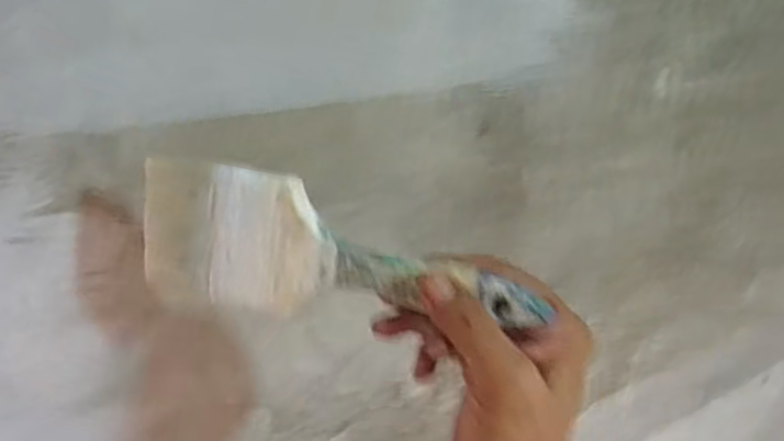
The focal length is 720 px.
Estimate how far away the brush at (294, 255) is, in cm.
35.2
